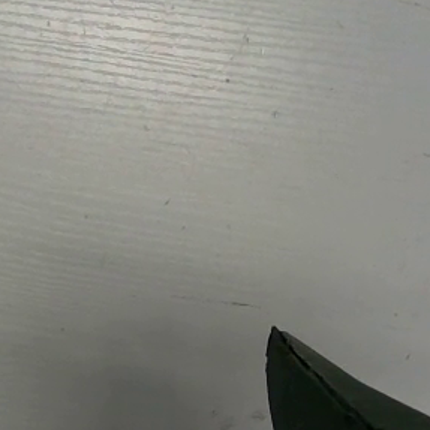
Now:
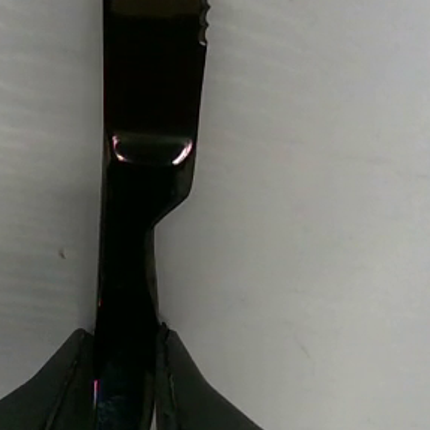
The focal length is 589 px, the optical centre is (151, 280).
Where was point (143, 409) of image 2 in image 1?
moved
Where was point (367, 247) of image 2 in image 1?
[6, 291]
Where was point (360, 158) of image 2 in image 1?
out of view
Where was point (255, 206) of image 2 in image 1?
out of view
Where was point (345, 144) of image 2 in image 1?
out of view
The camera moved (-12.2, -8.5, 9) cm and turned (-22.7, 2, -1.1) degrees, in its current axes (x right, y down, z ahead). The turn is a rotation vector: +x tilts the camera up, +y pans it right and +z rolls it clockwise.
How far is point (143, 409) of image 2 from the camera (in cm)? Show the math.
In image 1: it moved, so can't triangulate
Estimated depth: about 15.1 cm
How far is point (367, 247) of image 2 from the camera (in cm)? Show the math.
In image 1: (6, 291)
Lens distortion: small
Without the rotation = (6, 291) rotated by (22.7, -2, 1.1) degrees = (-26, 42)
Parallax in x = -26 - 367 = -393 px
Pixels from centre = -26 - 151 = -177 px
Depth = (focal length * move right - pixels from centre * move ahead) / parallax = (589 * (-12.2) - (-177) * 9) / (-393) = (-7185.8 - (-1593)) / (-393) = -5592.8 / (-393) = 14.2 cm
